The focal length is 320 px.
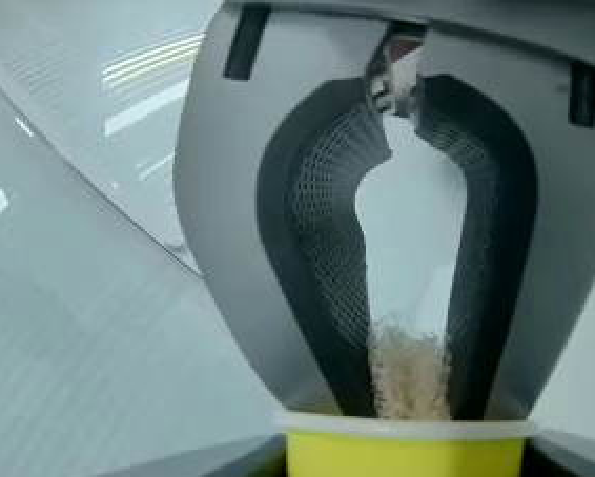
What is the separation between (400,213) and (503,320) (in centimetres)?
70.7

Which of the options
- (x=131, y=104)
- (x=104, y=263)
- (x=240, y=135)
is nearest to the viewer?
(x=240, y=135)

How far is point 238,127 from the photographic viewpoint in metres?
0.083

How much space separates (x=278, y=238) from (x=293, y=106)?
3.3cm

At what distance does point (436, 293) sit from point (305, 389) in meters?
0.529

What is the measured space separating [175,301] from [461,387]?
44.1 centimetres

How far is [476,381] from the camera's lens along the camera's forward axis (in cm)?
7.4

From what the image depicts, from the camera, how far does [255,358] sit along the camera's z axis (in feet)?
0.314

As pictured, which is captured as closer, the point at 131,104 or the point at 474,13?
the point at 474,13

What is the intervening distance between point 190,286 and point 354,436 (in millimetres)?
449

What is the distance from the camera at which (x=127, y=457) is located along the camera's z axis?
33.6cm

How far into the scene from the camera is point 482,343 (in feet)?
0.238

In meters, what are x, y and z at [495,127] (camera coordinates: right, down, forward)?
(0.045, -0.028, 0.063)

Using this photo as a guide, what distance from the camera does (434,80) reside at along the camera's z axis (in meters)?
0.065

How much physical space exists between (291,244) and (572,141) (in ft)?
0.249

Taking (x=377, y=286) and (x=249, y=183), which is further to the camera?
(x=377, y=286)

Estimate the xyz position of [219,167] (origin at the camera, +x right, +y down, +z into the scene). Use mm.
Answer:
(-21, -19, 88)

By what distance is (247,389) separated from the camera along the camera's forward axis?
436 millimetres

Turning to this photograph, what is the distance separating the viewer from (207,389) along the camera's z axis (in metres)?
0.416

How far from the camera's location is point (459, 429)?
0.172ft

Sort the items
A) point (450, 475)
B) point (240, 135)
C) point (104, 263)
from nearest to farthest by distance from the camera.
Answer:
point (450, 475)
point (240, 135)
point (104, 263)

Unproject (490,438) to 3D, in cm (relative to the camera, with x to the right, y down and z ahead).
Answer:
(3.9, 4.3, 5.0)

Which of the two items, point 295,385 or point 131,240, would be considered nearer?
point 295,385
